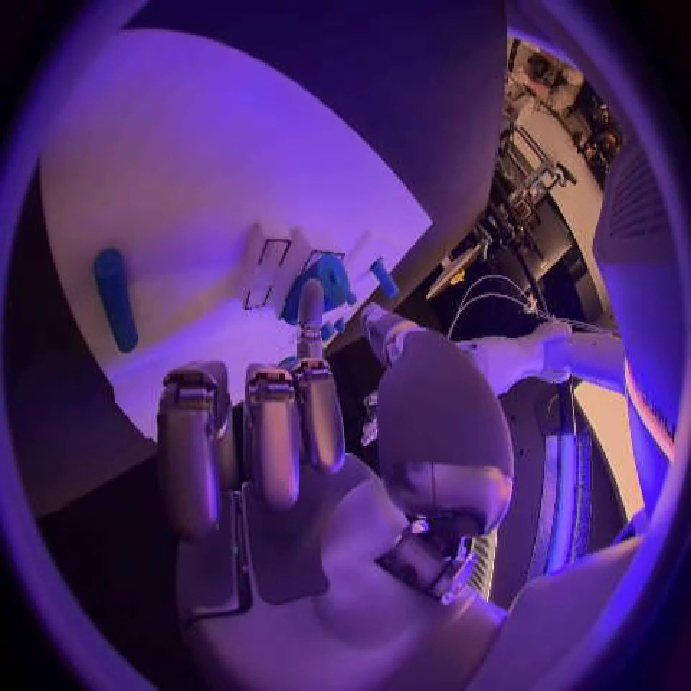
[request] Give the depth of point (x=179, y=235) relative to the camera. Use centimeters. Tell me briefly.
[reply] About 7.3 centimeters from the camera.
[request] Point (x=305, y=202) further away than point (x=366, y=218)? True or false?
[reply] false
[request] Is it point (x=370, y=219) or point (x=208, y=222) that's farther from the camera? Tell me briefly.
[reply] It's point (x=370, y=219).
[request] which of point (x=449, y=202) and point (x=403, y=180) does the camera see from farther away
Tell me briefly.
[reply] Farther: point (x=449, y=202)
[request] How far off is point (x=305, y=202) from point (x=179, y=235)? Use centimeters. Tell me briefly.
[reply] 8.0 centimeters or so.
